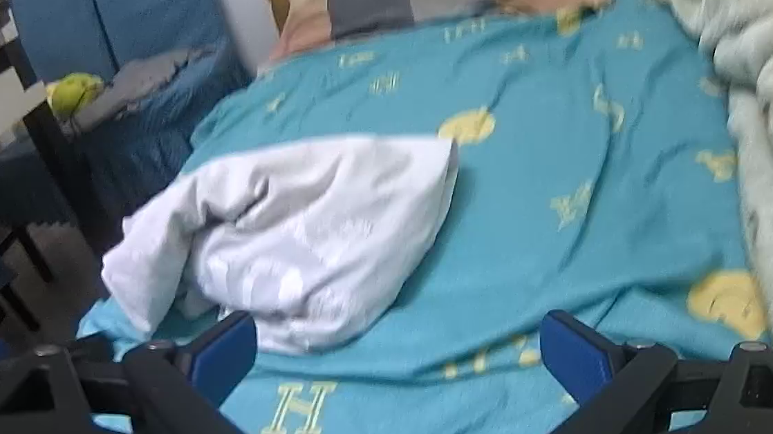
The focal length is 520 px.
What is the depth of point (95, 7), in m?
1.26
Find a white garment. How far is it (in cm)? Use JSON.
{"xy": [308, 236], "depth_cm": 36.2}
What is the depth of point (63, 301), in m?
1.23
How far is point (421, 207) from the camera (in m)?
0.40
